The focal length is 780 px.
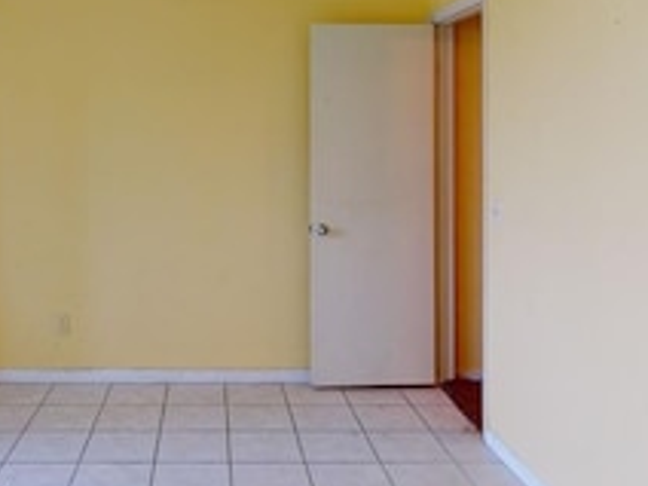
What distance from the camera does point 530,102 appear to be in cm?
322

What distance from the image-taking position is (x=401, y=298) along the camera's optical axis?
14.6 ft

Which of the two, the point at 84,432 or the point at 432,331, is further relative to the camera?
the point at 432,331

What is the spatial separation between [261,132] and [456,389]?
178 centimetres

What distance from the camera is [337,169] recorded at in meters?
4.32

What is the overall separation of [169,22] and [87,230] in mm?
1245

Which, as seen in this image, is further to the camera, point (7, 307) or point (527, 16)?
point (7, 307)

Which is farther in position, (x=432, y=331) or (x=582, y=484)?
(x=432, y=331)

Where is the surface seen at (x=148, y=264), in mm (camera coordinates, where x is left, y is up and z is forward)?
(1015, -115, 4300)

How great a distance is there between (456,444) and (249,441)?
937 mm

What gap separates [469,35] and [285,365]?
2.16m

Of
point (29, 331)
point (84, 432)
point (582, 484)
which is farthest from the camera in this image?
point (29, 331)

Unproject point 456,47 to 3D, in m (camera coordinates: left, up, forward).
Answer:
(-0.71, 1.13, 4.57)

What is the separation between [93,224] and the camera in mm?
4236

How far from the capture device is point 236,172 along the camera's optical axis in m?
4.34

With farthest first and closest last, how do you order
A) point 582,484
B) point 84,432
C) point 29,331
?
point 29,331
point 84,432
point 582,484

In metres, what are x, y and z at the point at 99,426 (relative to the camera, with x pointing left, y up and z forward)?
(1.10, -0.88, 3.67)

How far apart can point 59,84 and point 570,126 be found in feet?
8.80

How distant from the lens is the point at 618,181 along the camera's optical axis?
257 cm

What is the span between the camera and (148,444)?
347cm

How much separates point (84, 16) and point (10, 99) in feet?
2.02

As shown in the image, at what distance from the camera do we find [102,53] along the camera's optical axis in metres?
4.16

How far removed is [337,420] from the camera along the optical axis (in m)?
3.95
